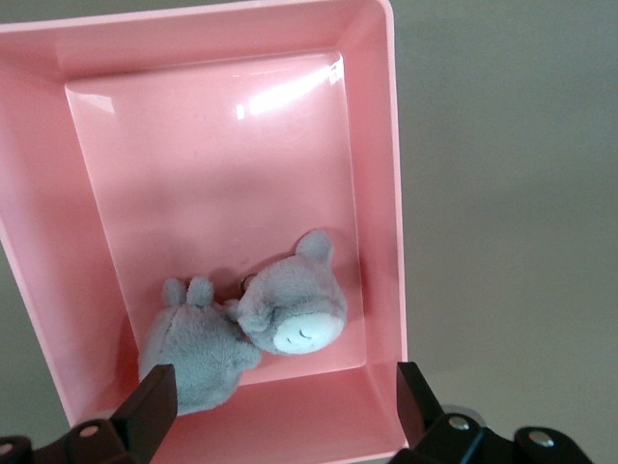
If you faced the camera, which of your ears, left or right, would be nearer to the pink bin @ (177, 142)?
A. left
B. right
B
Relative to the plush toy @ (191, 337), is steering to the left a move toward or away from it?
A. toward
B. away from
A
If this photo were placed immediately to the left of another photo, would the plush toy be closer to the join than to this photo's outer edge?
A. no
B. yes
A
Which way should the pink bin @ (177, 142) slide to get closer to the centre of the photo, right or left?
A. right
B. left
A
